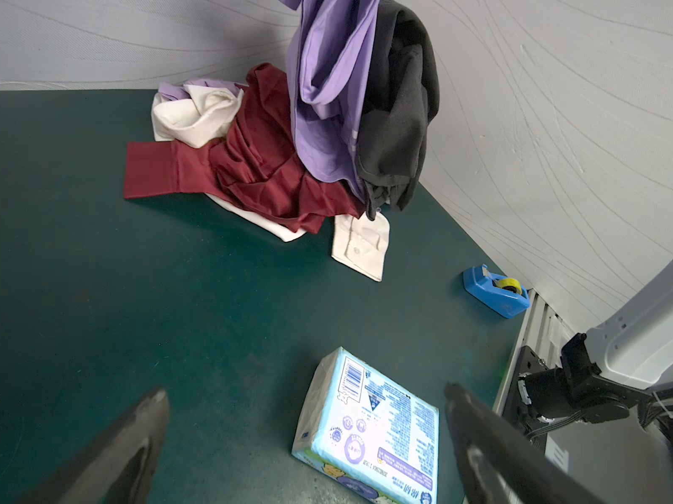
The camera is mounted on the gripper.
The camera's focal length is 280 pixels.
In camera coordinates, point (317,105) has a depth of 33 cm.
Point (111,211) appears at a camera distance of 30 cm.
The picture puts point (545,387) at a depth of 49 cm.
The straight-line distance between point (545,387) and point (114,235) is 65 cm.
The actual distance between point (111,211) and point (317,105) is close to 27 cm.
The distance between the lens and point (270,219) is 40 cm.
